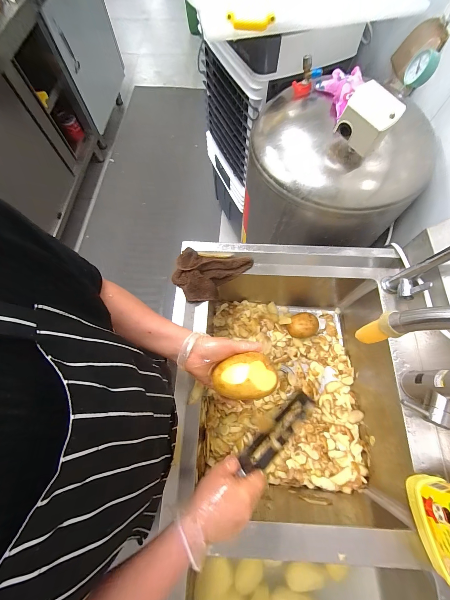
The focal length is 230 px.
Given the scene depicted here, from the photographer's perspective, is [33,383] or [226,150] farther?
[226,150]

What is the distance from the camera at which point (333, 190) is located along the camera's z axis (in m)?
0.532

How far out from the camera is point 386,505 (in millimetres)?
498

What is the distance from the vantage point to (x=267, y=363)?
1.201 ft

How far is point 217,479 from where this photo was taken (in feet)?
1.075

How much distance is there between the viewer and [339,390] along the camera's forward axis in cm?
68.3

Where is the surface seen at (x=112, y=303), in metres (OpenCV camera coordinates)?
(-0.174, 0.006, 0.362)

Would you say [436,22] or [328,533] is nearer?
[328,533]

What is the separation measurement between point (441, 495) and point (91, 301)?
57.7 centimetres

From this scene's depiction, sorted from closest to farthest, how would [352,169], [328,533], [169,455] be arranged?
[169,455], [328,533], [352,169]

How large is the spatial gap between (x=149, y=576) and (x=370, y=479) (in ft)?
1.855

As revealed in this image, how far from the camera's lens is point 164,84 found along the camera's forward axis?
2098mm

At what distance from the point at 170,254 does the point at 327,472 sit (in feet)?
4.247

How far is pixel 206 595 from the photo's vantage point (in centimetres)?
49.7

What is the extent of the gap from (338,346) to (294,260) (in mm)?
343

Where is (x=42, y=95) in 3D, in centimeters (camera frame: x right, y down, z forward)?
(-101.0, -113.4, 132.5)

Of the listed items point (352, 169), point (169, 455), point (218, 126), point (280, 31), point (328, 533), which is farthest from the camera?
point (218, 126)

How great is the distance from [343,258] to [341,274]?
0.043 metres

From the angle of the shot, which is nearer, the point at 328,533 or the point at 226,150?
the point at 328,533

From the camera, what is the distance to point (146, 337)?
1.206 ft

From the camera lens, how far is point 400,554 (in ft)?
1.288

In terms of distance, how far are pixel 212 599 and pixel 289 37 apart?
1.341 m

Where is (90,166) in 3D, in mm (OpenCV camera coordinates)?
(-1034, -1027, 1828)
